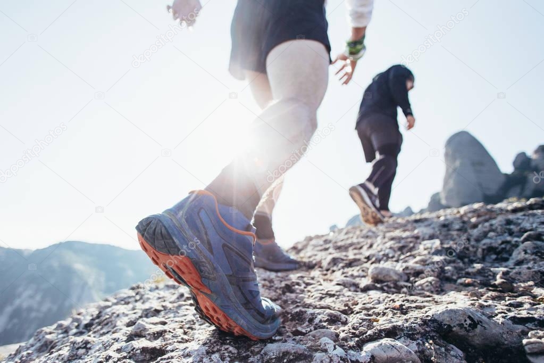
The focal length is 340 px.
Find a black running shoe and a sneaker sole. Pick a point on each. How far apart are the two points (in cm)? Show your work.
Black running shoe: at (273, 257), depth ≈ 112.9 cm
Sneaker sole: at (191, 281), depth ≈ 51.0 cm
Offset across the image ≈ 16.1 cm
Depth offset = 112.9 - 51.0 = 61.9 cm
Straight-line distance = sqrt(offset across the image^2 + depth offset^2) = sqrt(16.1^2 + 61.9^2) = 64.0 cm
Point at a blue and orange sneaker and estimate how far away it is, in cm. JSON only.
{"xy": [212, 262], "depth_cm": 51.6}
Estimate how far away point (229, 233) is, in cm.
55.4
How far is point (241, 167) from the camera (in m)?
0.610
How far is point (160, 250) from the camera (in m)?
0.499
